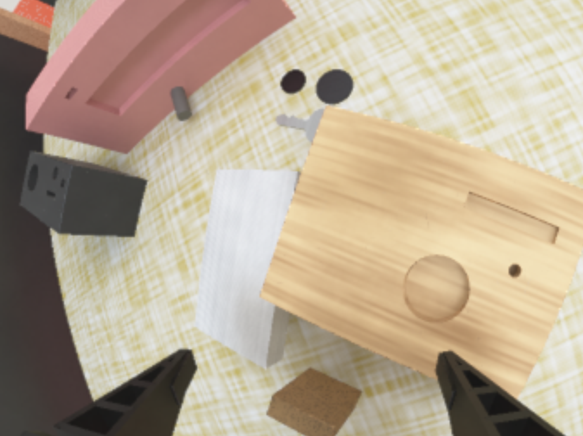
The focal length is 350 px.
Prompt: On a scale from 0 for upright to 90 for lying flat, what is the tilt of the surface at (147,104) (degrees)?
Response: roughly 1 deg

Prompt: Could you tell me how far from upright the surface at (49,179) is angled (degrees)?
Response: roughly 88 deg

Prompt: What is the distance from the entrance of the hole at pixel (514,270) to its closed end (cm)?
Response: roughly 1cm

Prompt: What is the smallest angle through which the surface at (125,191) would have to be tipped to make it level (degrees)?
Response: roughly 90 deg

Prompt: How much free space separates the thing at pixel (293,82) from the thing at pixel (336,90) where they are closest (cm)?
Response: roughly 1cm

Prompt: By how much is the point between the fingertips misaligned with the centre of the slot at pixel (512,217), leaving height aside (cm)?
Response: roughly 9cm

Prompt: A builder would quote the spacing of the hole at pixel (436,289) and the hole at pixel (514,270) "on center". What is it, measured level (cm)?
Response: roughly 3cm

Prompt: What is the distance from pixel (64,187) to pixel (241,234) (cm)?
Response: roughly 14cm

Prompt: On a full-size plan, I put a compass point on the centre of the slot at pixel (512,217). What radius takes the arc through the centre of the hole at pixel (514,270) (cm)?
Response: roughly 2cm

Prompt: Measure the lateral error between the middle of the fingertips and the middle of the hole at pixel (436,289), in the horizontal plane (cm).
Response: roughly 5cm

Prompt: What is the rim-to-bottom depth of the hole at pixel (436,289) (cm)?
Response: roughly 1cm

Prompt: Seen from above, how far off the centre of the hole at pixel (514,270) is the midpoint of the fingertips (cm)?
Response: roughly 8cm

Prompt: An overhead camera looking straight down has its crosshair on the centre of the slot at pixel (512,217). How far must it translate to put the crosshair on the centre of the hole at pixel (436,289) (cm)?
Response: roughly 4cm

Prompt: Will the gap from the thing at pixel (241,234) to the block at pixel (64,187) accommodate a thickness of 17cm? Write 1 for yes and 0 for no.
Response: 0

